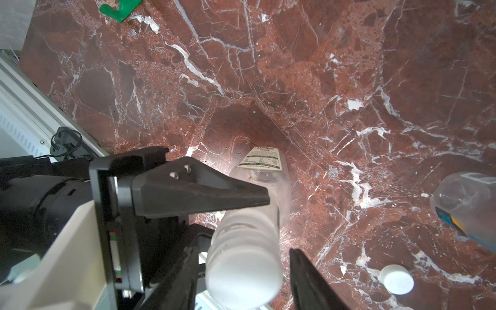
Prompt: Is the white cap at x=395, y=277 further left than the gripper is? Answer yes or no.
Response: no

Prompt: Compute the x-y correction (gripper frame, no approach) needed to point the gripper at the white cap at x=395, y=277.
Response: 23.2 cm to the right and 18.4 cm down

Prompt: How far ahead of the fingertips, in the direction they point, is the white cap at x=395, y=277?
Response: 10.0 cm

